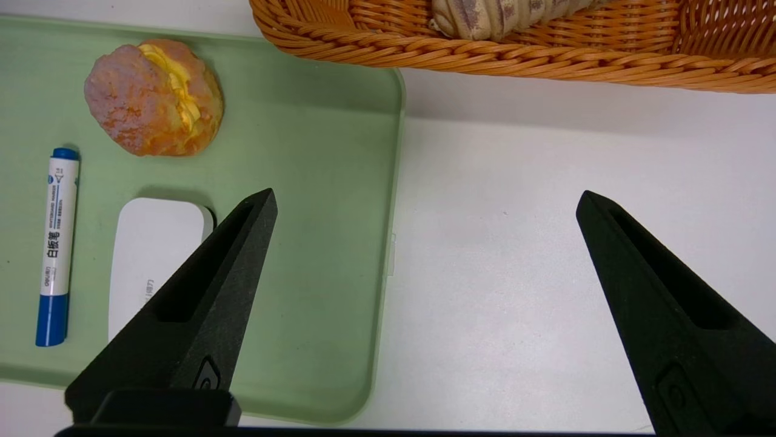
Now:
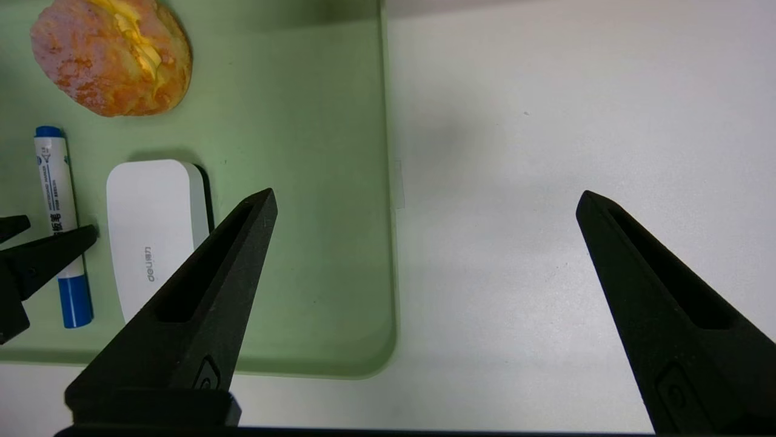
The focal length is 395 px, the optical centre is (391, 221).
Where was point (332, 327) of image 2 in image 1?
[310, 374]
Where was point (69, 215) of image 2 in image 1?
[67, 235]
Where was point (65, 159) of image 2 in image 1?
[75, 181]
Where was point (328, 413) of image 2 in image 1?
out of view
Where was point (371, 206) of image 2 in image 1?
[364, 269]
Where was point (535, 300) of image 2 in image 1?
[492, 370]
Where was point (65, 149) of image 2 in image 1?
[77, 171]
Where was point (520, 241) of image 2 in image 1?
[486, 318]
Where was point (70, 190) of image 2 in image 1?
[73, 210]
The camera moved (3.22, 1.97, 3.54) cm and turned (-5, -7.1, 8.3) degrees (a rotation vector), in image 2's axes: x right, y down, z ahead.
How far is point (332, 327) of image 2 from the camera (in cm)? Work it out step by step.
In image 1: (310, 374)
Lens distortion: small
Without the rotation = (310, 374) rotated by (5, 7.1, -8.3) degrees = (381, 340)
Shift in x = 381 - 332 = 49 px
Pixels from centre = 381 - 391 = -10 px
Depth = (focal length * move right - pixels from centre * move ahead) / shift = (395 * 3.22 - (-10) * 3.54) / 49 = (1271.9 - (-35.4)) / 49 = 1307.3 / 49 = 26.7 cm
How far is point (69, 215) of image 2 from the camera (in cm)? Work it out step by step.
In image 1: (67, 235)
Lens distortion: small
Without the rotation = (67, 235) rotated by (5, 7.1, -8.3) degrees = (145, 240)
Shift in x = 145 - 69 = 76 px
Pixels from centre = 145 - 391 = -246 px
Depth = (focal length * move right - pixels from centre * move ahead) / shift = (395 * 3.22 - (-246) * 3.54) / 76 = (1271.9 - (-870.84)) / 76 = 2142.74 / 76 = 28.2 cm
